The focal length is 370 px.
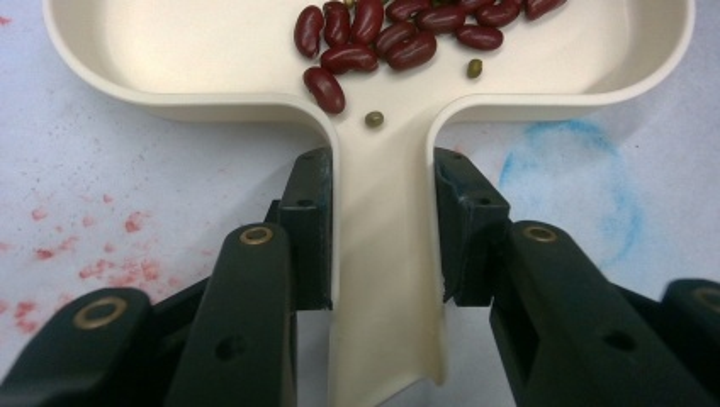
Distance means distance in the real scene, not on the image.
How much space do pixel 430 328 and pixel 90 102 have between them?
0.118 meters

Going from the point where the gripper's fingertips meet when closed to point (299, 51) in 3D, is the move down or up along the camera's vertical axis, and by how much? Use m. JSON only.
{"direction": "up", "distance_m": 0.041}

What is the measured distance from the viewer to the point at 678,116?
11.9 cm

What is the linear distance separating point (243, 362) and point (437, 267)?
60 mm

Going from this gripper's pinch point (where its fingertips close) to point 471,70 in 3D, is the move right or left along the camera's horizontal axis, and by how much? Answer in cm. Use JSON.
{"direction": "right", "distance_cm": 2.9}

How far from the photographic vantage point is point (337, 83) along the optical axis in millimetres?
107

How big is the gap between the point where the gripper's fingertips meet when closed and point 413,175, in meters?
0.011

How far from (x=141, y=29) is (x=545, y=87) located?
0.127 meters

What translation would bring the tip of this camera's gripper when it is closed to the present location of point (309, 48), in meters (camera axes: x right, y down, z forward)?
(-0.020, -0.042, 0.002)

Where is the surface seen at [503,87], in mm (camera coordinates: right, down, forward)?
(45, -37, 115)

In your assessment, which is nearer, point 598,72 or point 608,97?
point 608,97

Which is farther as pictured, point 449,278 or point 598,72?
point 598,72

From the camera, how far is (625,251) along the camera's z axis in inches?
4.35

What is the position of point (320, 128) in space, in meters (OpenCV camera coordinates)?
(-0.010, -0.020, 0.096)

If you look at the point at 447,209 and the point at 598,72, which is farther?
the point at 598,72

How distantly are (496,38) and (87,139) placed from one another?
0.127 meters

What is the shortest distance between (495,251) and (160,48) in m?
0.112

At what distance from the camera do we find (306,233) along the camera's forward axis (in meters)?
0.073

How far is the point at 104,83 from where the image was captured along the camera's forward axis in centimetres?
9.1

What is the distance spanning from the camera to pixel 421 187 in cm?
10.5

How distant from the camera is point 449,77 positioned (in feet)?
0.377

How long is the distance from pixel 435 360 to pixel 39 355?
78mm

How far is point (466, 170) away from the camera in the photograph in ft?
0.282

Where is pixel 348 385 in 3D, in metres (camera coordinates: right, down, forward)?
(-0.003, 0.045, 0.091)

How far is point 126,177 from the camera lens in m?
0.107
